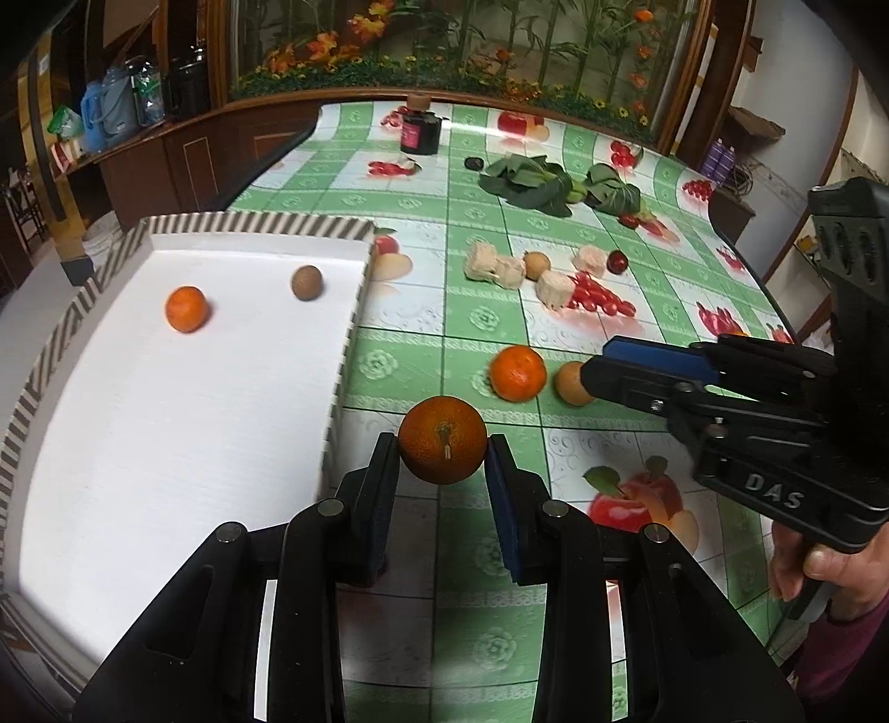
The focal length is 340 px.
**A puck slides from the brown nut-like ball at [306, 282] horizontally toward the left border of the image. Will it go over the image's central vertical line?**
No

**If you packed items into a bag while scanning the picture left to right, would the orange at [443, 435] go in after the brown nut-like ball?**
Yes

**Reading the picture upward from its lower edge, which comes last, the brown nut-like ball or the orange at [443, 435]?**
The brown nut-like ball

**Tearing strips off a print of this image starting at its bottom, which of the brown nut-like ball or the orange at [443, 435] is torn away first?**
The orange

